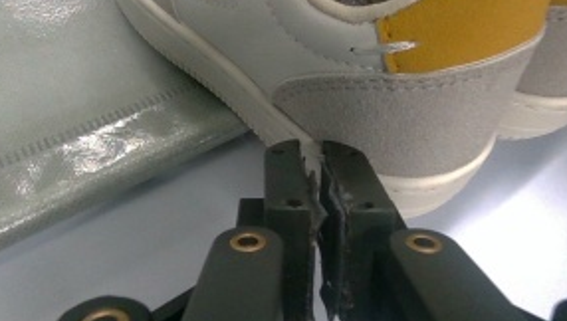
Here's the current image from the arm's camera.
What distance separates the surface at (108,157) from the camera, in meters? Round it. 0.13
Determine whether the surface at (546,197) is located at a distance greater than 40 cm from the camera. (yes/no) No
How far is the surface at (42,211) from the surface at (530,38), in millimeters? 131
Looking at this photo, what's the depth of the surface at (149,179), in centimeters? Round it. 14
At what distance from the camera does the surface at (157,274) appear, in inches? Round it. 5
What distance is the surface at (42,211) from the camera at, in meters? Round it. 0.12
